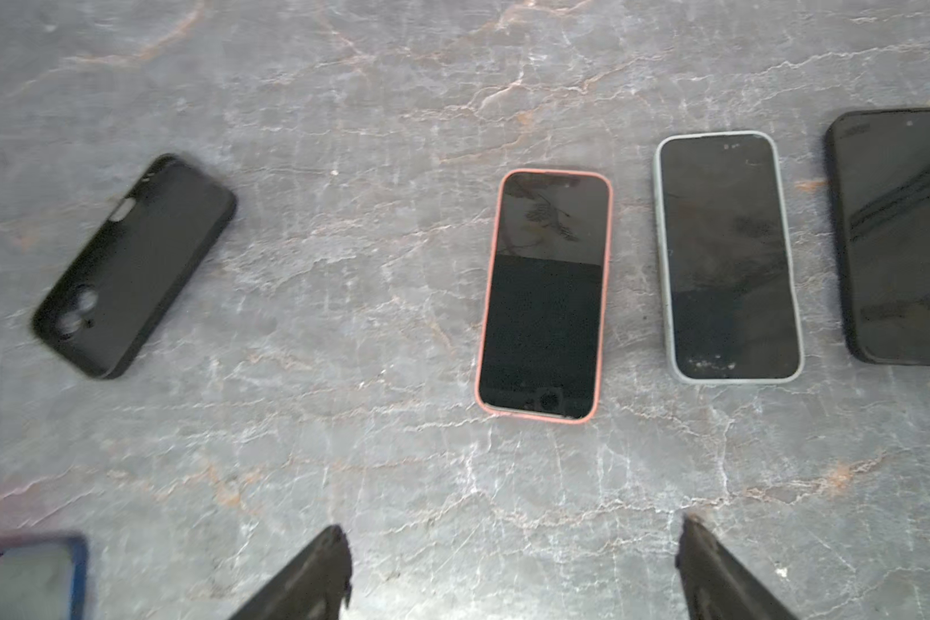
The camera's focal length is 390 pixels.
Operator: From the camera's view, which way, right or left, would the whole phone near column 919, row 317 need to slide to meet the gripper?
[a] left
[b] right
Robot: a
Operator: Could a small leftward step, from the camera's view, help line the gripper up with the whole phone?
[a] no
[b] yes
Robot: a
